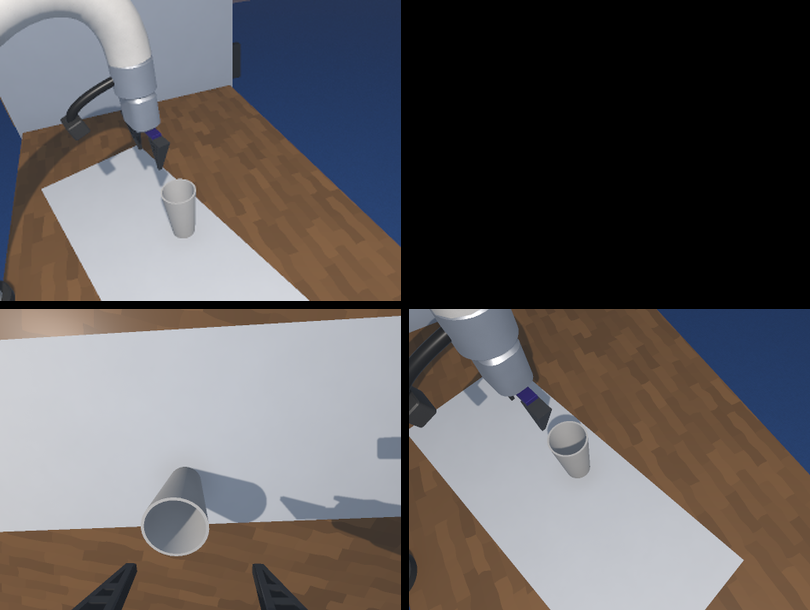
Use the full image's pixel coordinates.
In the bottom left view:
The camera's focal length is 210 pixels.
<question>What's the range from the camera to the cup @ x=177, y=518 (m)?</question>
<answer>About 0.265 metres.</answer>
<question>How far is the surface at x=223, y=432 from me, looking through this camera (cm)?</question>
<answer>About 28.9 centimetres.</answer>
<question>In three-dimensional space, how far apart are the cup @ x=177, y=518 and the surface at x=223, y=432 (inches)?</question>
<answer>About 5.1 inches.</answer>
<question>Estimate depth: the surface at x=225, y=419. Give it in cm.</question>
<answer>About 28.3 centimetres.</answer>
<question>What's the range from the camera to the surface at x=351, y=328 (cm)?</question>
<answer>About 24.7 centimetres.</answer>
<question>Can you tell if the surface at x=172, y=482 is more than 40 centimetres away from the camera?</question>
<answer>No.</answer>
